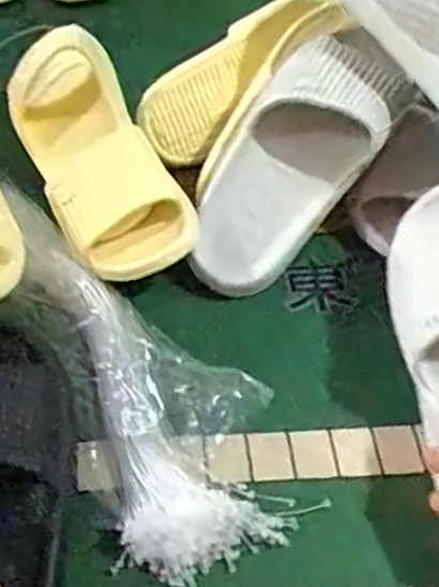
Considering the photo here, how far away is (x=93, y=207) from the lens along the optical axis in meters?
0.637

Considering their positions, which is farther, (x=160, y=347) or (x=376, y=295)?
(x=376, y=295)

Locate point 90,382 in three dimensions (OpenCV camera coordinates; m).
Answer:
(-0.095, 0.066, 0.571)

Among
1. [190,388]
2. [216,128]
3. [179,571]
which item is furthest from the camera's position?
[216,128]

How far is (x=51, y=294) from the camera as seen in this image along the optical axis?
628 millimetres

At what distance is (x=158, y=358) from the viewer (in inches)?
22.65

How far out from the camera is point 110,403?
555mm

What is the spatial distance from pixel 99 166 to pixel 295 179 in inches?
6.34

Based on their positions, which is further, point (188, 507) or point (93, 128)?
point (93, 128)

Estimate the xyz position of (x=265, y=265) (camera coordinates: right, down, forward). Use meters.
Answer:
(0.037, -0.023, 0.656)

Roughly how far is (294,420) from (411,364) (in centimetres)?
9.0

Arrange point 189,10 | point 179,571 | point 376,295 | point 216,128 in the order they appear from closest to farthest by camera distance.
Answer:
point 179,571 → point 376,295 → point 216,128 → point 189,10

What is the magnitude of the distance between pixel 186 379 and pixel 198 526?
11.3 cm

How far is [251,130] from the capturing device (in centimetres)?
67.3

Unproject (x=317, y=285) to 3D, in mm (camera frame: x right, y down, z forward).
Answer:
(82, -6, 664)

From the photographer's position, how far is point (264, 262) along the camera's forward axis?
2.149ft

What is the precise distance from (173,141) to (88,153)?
0.454 feet

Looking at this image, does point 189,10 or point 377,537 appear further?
point 189,10

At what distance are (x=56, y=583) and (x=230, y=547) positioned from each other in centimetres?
11.6

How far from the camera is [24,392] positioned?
0.543 meters

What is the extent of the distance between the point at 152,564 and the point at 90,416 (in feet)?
0.399

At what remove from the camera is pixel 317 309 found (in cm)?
65.2

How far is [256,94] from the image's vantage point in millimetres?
702
